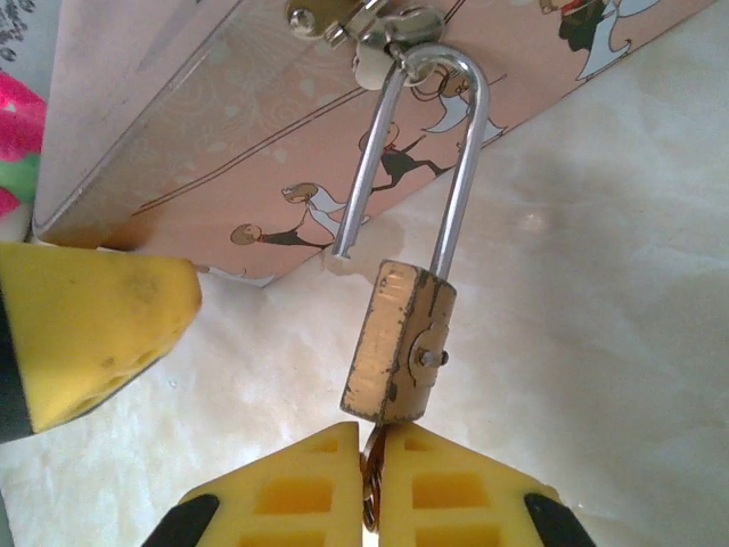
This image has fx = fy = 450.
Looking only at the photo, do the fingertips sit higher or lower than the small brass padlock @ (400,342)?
lower
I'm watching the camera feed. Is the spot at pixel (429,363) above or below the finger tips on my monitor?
above
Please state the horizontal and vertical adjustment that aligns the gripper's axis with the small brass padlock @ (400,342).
right 0.005 m and up 0.030 m
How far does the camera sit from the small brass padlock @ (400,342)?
0.075 m
